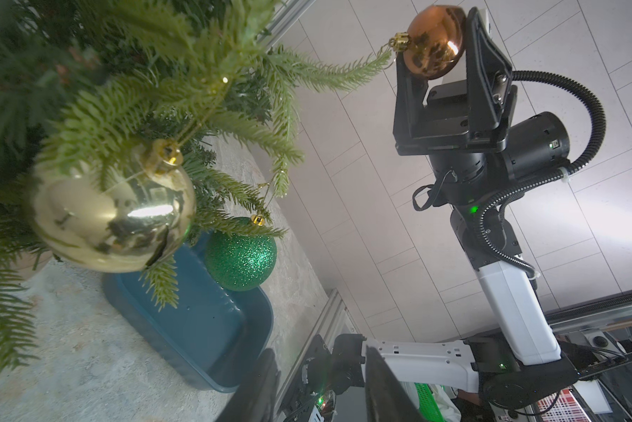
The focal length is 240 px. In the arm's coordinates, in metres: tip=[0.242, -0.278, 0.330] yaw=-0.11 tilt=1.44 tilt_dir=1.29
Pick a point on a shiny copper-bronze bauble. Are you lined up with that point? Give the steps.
Shiny copper-bronze bauble: at (429, 45)
Going straight down, the gripper lands: below the picture
Gap right in the picture ≈ -0.011 m
Gap up in the picture ≈ 0.191 m
Picture right, in the arm's axes = (cos(yaw), sin(yaw)) = (cos(-0.11), sin(-0.11)) = (0.994, -0.110)
Picture up, in the arm's axes = (-sin(yaw), cos(yaw)) = (0.110, 0.994)
Move = gap right × picture right + gap up × picture up = -0.011 × (0.994, -0.110) + 0.191 × (0.110, 0.994) = (0.010, 0.191) m
New position = tip + move = (0.242, -0.278) + (0.010, 0.191) = (0.252, -0.087) m
Length of the move = √(0.010² + 0.191²) = 0.191 m
Lined up (within 0.02 m)? 0.191 ≥ 0.02, so no
